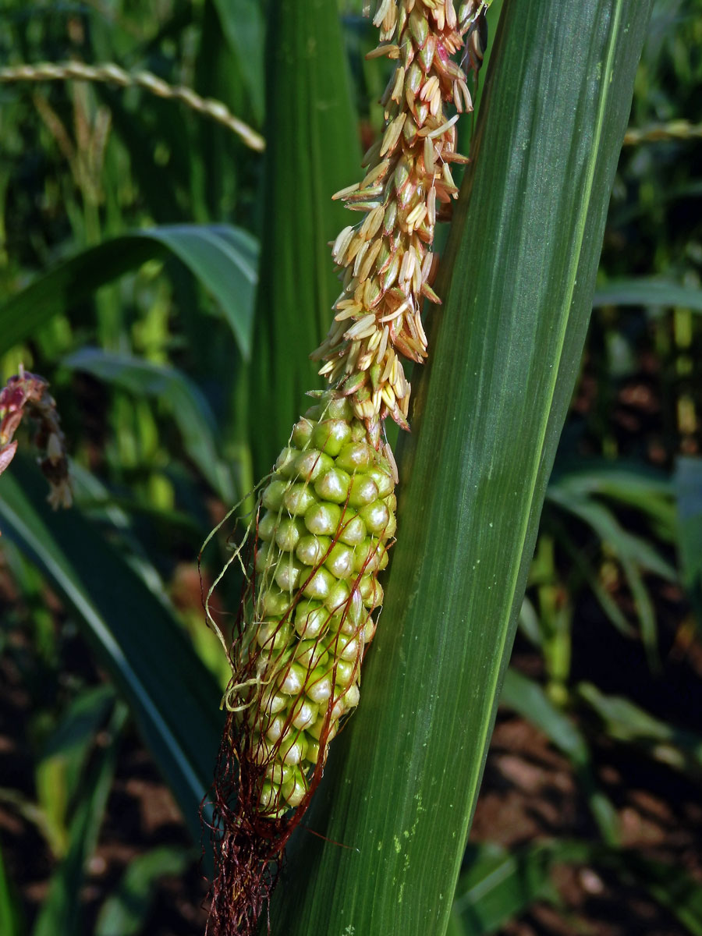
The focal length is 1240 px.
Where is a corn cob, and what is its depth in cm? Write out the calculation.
Position in the image: (312, 595)
Edges: (274, 816), (345, 401)
Span in the image = sqrt((345 - 274)^2 + (816 - 401)^2) = 421 px
Physical span: about 8.5 cm
Distance = focal length * physical span / span in the image = 1240 * 8.5 / 421 = 25.0 cm
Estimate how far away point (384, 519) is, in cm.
25.0
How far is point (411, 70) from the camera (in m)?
0.238
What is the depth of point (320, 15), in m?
0.324
